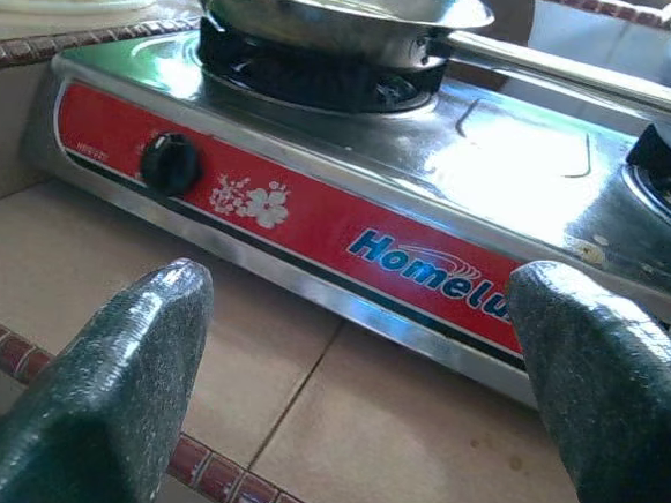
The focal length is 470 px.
Say the depth of the red-fronted stove at (x=336, y=222). (in mm) Digits only. 283
Say the depth of the surface at (x=263, y=411). (in mm) Digits only. 252
Say the depth of the surface at (x=237, y=134). (in mm) Digits only. 303
Say the depth of the surface at (x=617, y=352). (in mm) Digits only. 69
Say the depth of the surface at (x=409, y=74). (in mm) Digits only. 385
